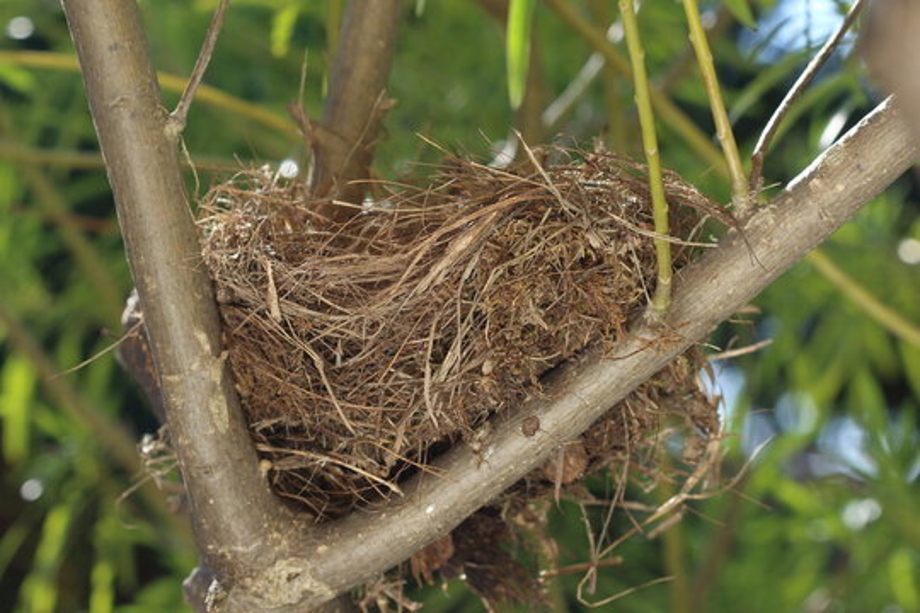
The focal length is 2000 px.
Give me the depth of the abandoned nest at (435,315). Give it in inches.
19.8
